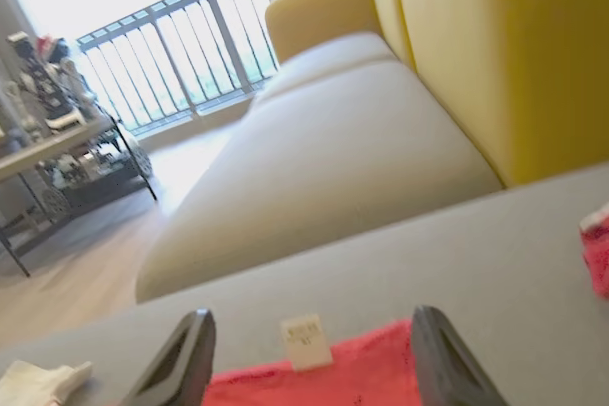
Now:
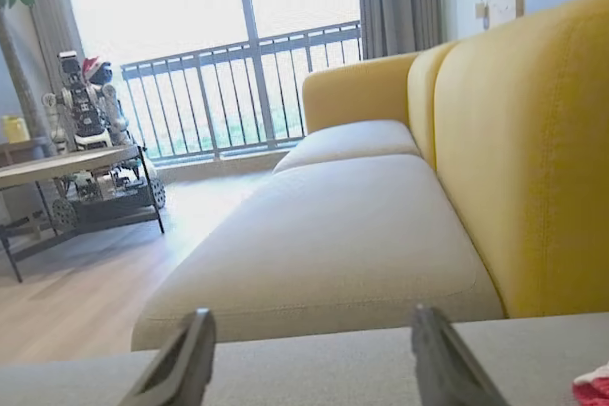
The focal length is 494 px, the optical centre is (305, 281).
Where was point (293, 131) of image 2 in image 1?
[266, 70]
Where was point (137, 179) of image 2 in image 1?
[119, 153]
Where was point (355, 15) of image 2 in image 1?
out of view
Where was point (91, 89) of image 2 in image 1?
[51, 69]
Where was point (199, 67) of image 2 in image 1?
[155, 22]
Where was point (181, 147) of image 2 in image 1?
[157, 111]
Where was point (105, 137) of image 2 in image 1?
[76, 115]
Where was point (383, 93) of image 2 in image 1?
[348, 5]
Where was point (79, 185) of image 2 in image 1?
[64, 171]
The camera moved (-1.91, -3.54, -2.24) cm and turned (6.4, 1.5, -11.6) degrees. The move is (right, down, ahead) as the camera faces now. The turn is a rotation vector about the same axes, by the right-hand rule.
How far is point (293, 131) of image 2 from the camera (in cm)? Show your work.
Same point in image 1: (266, 70)
Lens distortion: small
With the camera's turn undone = (266, 70) rotated by (-6.4, -1.5, 11.6) degrees = (291, 127)
Disparity in y = 127 - 131 = -4 px, too small to triangulate
Depth by eye ≈ 411.1 cm
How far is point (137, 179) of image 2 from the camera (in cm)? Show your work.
Same point in image 1: (119, 153)
Lens distortion: small
With the camera's turn undone = (119, 153) rotated by (-6.4, -1.5, 11.6) degrees = (133, 174)
Disparity in y = 174 - 179 = -5 px, too small to triangulate
Depth by eye ≈ 332.3 cm
